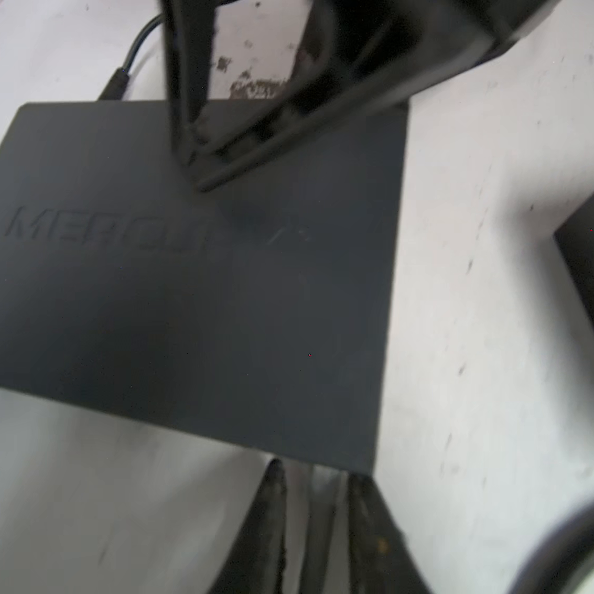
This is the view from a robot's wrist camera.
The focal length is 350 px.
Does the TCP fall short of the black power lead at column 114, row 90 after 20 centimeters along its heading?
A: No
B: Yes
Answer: A
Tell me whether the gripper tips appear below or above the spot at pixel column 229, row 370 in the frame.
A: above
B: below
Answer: B
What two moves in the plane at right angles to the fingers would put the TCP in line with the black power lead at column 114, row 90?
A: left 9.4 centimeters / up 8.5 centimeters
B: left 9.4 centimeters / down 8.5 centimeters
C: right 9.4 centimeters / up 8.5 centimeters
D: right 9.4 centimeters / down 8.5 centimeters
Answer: A
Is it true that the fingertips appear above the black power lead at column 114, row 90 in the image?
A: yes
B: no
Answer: B
